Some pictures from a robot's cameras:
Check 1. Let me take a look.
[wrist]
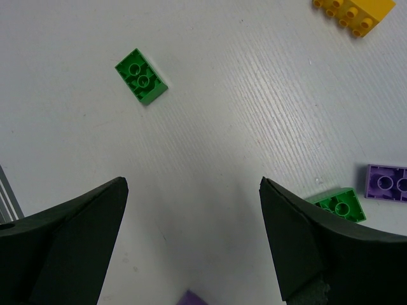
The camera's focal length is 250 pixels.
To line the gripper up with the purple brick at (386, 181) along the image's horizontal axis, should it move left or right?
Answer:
right
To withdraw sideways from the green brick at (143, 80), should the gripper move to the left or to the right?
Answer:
right
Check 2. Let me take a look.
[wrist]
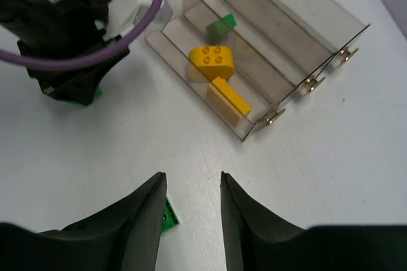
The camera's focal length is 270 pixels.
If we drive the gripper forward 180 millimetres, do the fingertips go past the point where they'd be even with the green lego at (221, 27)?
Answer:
no
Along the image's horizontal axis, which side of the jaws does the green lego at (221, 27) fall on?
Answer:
right
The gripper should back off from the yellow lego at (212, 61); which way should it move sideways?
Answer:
left
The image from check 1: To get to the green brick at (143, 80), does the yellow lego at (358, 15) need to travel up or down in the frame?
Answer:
down
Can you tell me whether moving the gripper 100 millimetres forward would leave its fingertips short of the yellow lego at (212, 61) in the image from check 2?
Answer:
yes
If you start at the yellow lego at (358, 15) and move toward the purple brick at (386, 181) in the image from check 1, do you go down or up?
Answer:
down
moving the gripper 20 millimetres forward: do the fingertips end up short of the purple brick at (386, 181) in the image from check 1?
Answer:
yes
